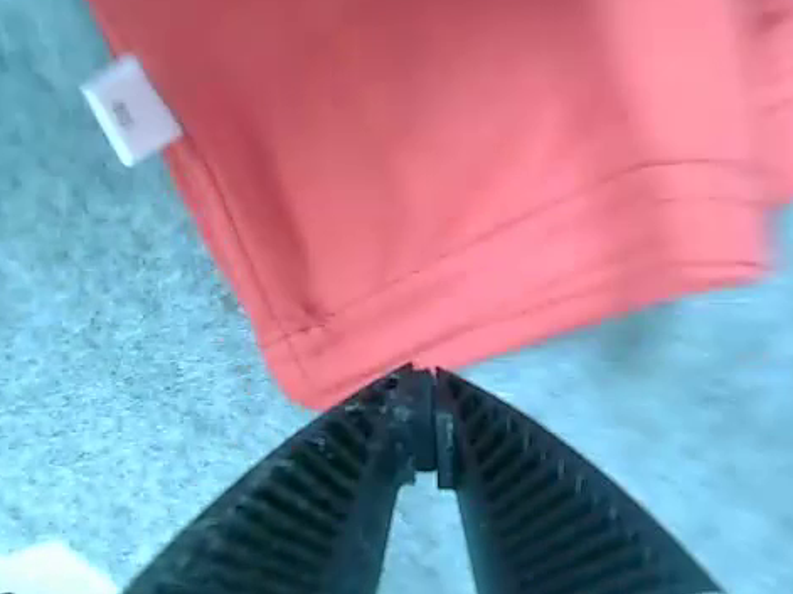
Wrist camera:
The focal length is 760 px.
[request] Relative to the red shirt seen at (462, 115), which way is the small white tag in the photo: right or left?
[reply] left
[request] Is the width of the small white tag larger than 3.5 cm? True or false?
[reply] False.
